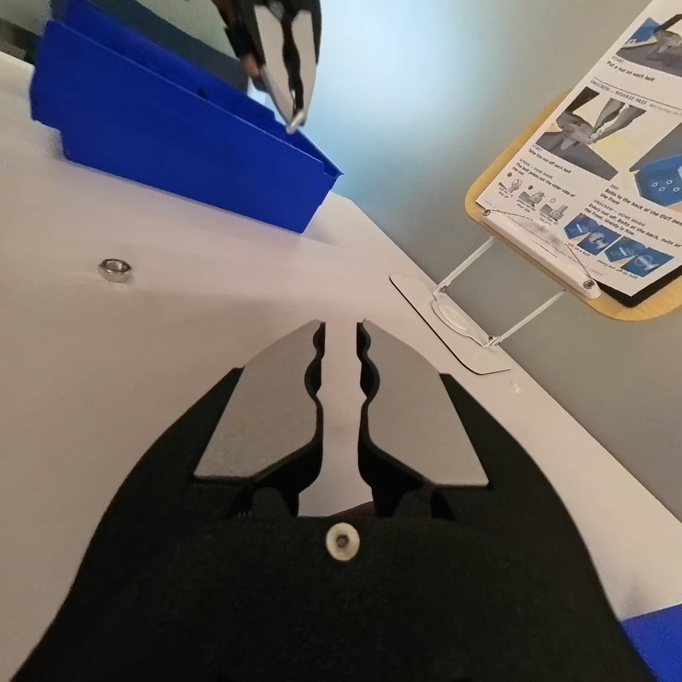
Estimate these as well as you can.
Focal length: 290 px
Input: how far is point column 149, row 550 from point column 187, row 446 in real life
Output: 2.1cm
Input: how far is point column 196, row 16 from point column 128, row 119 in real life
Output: 110.8cm
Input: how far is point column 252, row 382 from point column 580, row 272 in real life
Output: 47.3cm
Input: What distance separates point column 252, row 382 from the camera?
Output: 8.7cm
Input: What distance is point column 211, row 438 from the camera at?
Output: 7.0cm
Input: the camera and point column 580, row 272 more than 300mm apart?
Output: yep
